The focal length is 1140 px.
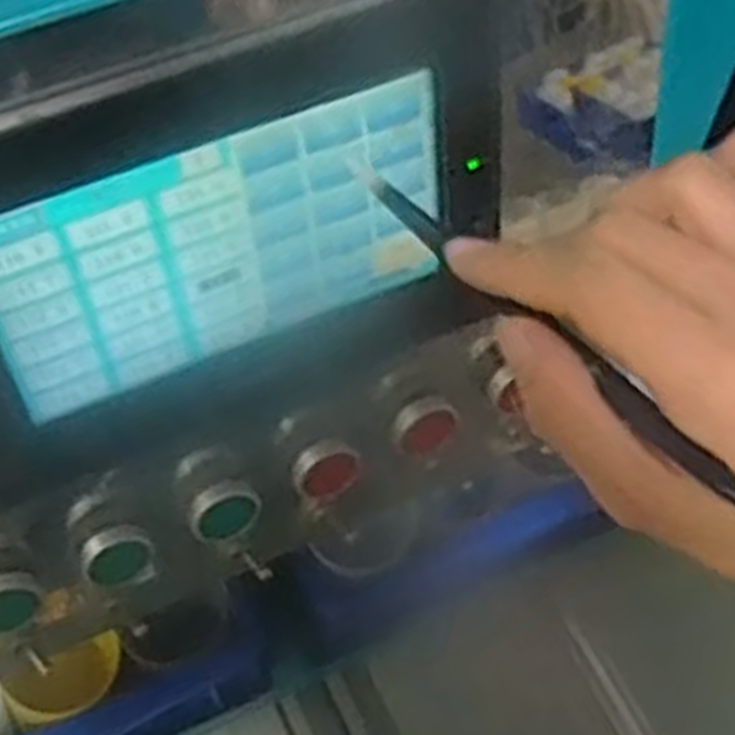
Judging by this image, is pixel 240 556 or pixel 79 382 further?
pixel 240 556

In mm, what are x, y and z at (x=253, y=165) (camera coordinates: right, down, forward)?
(-35, -63, 353)

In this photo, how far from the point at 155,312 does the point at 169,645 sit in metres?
0.303

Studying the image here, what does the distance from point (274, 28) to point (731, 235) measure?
0.142m

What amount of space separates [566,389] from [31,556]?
0.235m

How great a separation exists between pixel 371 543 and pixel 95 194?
0.361 m

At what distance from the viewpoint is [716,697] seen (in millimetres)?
724

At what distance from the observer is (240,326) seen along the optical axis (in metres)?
0.395

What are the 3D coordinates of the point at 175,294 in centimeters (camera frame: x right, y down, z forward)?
(-6.3, -2.4, 37.1)

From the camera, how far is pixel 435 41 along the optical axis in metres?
0.368

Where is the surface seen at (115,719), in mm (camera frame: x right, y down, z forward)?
(-139, 195, 622)

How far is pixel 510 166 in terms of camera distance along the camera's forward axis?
41.5 cm

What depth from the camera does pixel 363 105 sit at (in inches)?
14.09

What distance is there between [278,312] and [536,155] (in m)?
0.110

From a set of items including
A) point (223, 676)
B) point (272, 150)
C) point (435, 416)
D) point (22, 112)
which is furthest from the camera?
point (223, 676)

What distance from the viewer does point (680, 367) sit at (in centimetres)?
27.4

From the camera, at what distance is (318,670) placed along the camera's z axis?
2.251 ft

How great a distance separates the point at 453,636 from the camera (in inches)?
28.73

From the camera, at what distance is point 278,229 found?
37.3 cm

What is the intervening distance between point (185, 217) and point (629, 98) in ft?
0.542

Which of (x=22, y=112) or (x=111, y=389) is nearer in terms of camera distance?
(x=22, y=112)

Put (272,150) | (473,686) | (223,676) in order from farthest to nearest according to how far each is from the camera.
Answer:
(473,686)
(223,676)
(272,150)

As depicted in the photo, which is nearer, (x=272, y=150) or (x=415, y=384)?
(x=272, y=150)
